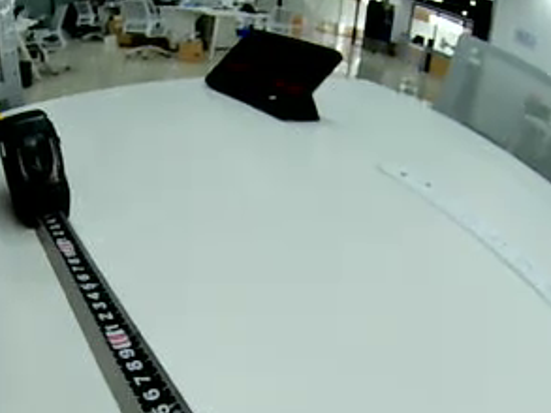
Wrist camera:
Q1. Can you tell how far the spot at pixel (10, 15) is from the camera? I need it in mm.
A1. 783 millimetres

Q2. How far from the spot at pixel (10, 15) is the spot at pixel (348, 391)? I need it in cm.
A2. 108.7 centimetres

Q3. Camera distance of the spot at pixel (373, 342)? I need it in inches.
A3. 9.5 inches

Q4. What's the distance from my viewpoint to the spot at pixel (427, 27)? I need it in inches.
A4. 212.6 inches

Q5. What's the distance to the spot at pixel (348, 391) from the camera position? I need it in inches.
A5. 8.1 inches

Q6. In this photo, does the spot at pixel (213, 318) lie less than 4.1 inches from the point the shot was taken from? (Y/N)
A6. N

